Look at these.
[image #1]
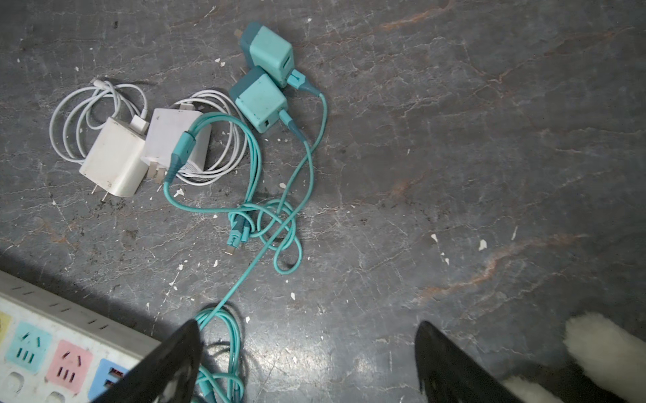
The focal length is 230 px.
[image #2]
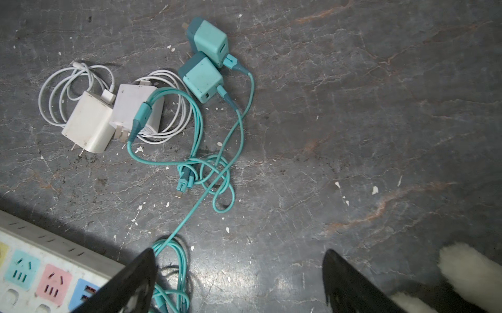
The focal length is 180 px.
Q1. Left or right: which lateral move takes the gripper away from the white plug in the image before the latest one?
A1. Right.

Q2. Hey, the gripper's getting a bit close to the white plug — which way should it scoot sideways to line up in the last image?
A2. Left.

